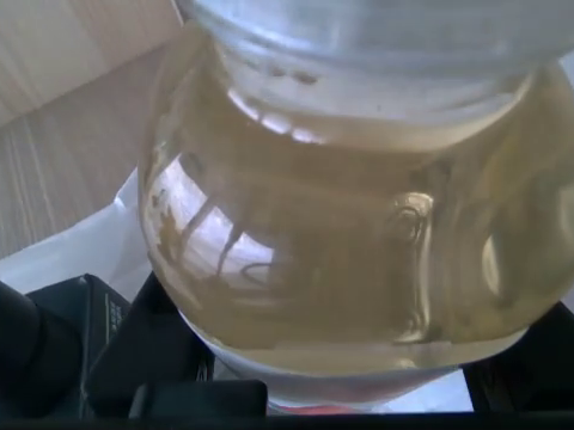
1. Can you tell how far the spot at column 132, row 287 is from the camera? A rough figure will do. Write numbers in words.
Twenty-two centimetres
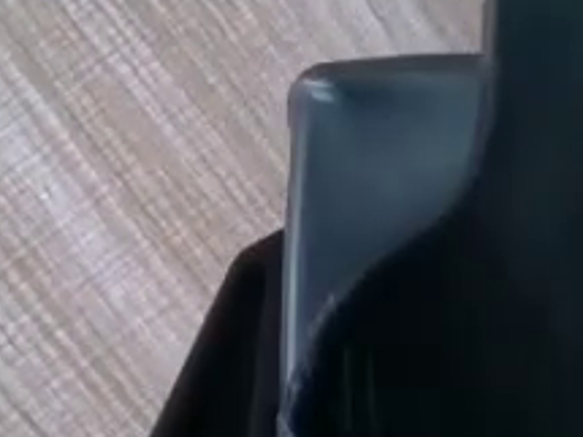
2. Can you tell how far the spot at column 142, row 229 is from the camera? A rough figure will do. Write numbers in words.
Twenty centimetres
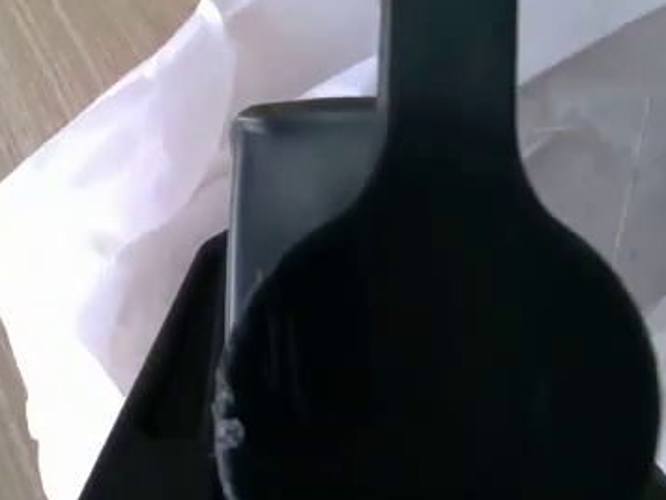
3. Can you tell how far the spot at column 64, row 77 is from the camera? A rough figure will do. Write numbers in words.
Twenty-eight centimetres
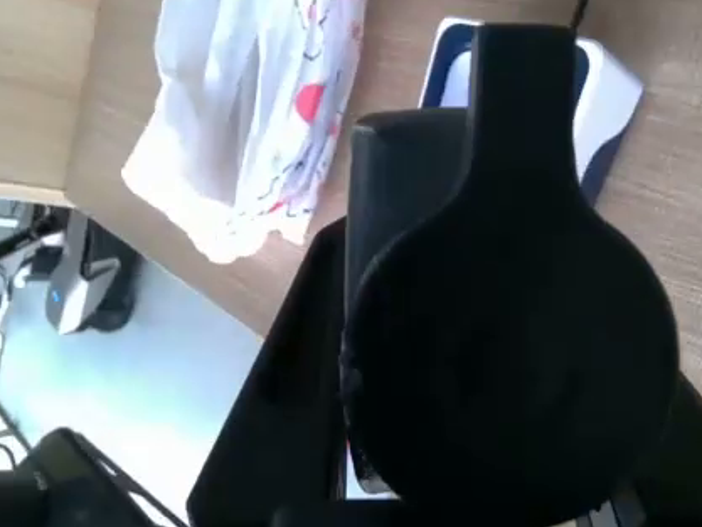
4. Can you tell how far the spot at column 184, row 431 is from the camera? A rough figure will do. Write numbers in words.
One hundred seventy-nine centimetres
